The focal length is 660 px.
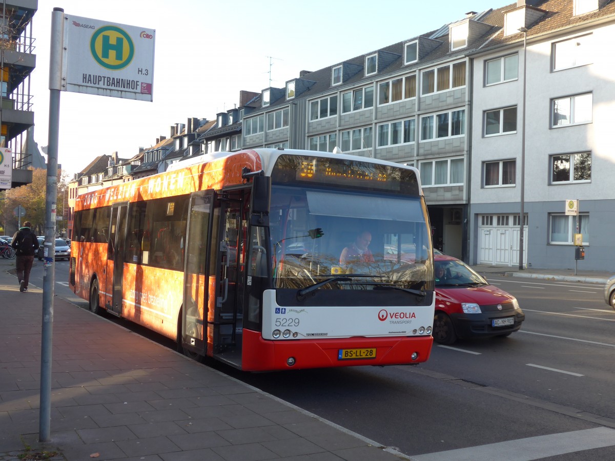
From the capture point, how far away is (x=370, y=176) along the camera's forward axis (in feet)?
25.7

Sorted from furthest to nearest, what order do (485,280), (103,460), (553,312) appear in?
1. (553,312)
2. (485,280)
3. (103,460)

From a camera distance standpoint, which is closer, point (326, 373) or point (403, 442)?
point (403, 442)

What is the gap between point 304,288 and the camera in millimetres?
7078

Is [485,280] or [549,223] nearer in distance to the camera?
[485,280]

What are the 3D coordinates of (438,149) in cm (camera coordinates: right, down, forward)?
(845, -519, 4216)

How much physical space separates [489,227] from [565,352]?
29722 millimetres

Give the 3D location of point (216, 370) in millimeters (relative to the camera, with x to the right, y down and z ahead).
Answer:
(-1099, 1694, 7926)

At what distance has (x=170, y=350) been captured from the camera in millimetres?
9242

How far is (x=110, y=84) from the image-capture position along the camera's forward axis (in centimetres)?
537

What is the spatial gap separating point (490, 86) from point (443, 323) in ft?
99.6

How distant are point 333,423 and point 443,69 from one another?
3921 centimetres

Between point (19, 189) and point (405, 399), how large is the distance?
3147 inches

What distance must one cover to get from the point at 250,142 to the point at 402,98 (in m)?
23.0

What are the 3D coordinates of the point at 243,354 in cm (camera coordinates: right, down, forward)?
(-70, 137, 721)

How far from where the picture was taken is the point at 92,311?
1460 centimetres

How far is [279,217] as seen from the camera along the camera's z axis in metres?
7.15

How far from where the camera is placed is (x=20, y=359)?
8.30 m

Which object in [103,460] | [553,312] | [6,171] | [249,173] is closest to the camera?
[103,460]

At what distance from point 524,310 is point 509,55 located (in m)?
25.9

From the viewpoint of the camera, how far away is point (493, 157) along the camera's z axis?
38438mm

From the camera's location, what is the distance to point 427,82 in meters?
43.3

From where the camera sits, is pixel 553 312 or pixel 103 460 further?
pixel 553 312
